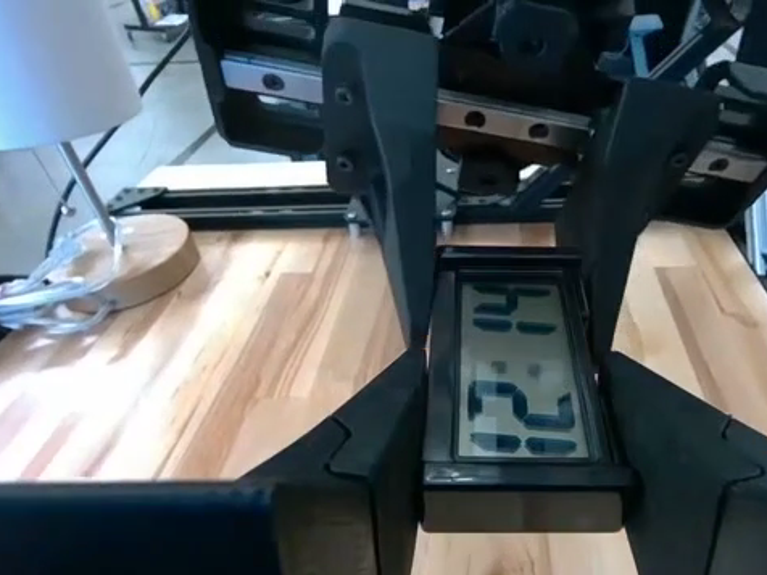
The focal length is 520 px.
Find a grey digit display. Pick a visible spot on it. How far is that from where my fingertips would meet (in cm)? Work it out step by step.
Where the fingertips would meet: pixel (511, 385), depth ≈ 11.0 cm
Grey digit display: pixel (521, 413), depth ≈ 9.2 cm
Forward = object depth − fingertip depth = 9.2 − 11.0 = -1.8 cm
Right of the fingertips ≈ 0.0 cm
Down from the fingertips ≈ 0.2 cm
Straight-line distance = √(forward² + right² + down²) = √((-1.8)² + 0.0² + 0.2²) = 1.8 cm
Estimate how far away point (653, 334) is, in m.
0.46
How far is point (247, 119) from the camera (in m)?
0.17
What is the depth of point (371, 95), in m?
0.13
